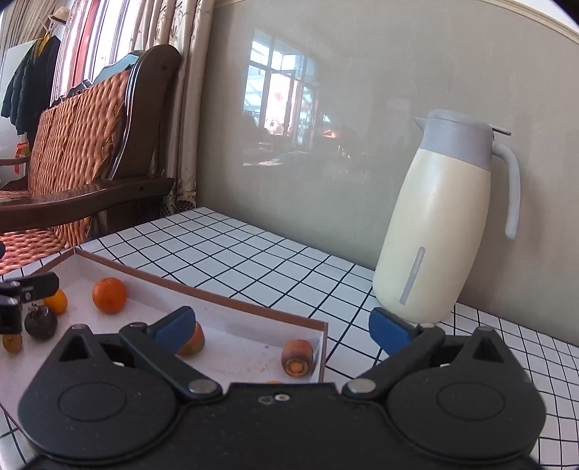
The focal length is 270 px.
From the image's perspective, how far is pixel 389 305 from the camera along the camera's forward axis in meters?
0.342

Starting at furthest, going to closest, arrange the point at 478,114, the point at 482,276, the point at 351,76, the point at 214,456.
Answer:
the point at 351,76, the point at 482,276, the point at 478,114, the point at 214,456

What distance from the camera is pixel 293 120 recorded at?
49.5 cm

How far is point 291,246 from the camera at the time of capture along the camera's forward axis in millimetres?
496

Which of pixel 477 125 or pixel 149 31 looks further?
pixel 149 31

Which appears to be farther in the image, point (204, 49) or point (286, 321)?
point (204, 49)

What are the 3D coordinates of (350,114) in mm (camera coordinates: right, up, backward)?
(122, 236, -433)

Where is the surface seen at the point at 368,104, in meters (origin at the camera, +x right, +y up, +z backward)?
(0.150, 0.248, -0.411)

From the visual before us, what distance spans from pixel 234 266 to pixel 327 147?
0.274 metres

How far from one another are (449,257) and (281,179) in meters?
0.365

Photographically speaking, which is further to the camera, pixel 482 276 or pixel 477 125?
pixel 482 276

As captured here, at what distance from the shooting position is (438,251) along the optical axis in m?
0.286

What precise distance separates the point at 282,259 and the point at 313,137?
237 millimetres

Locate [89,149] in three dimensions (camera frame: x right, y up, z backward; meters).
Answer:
(-0.509, 0.257, -0.551)

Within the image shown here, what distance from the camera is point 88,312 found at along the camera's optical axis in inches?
9.85

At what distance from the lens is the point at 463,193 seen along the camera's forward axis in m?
0.260

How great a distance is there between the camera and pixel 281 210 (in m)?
0.567

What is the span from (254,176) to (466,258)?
0.448 meters

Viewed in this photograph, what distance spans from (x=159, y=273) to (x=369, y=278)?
32.4 cm

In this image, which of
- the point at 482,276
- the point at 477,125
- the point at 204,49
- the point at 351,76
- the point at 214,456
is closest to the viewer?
the point at 214,456

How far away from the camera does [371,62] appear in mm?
379

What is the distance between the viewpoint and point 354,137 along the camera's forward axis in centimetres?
44.4

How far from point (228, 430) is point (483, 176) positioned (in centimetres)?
34.7
